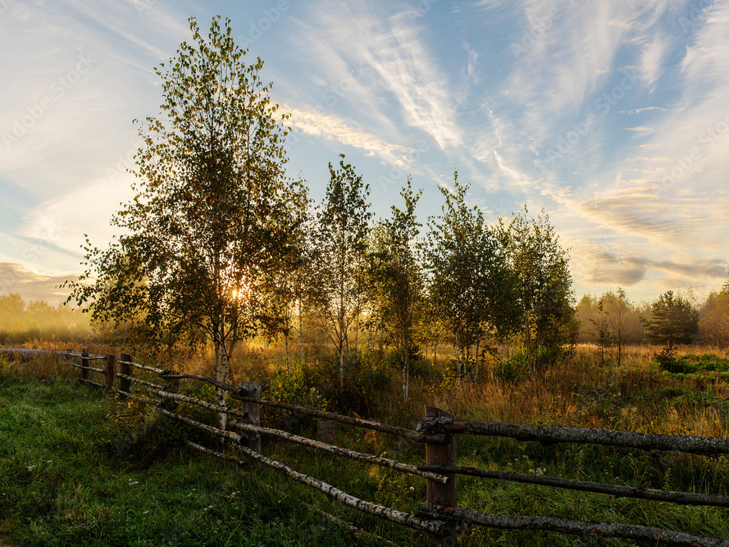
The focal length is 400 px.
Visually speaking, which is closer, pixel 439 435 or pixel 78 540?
pixel 439 435

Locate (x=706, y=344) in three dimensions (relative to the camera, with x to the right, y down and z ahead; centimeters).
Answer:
(3586, 741, 4201)

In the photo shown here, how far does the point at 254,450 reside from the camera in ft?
19.4

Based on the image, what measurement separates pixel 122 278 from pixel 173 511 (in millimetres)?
4639

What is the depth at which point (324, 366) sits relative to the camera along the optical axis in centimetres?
1463

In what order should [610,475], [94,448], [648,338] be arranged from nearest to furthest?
[610,475] → [94,448] → [648,338]

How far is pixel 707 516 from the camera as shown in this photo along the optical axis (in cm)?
422

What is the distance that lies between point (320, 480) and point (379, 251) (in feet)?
37.0

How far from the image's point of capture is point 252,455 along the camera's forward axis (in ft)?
18.8

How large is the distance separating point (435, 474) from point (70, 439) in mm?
7120

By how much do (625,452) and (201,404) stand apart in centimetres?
697

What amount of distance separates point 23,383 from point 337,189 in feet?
39.2

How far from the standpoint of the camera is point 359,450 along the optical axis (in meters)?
7.69

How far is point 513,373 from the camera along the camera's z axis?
18.7 metres

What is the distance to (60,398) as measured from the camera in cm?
1158

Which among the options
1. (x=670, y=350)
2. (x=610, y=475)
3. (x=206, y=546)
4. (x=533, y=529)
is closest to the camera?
(x=533, y=529)

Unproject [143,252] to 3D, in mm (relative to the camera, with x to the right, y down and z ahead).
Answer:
(-4352, -402, 8026)

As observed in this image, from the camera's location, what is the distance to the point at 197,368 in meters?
15.3

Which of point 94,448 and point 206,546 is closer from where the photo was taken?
point 206,546

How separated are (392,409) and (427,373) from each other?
327 inches

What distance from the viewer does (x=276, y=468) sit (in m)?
5.39

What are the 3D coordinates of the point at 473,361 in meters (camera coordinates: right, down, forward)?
(4.56, 3.68, 16.87)

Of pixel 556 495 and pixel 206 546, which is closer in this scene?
pixel 206 546
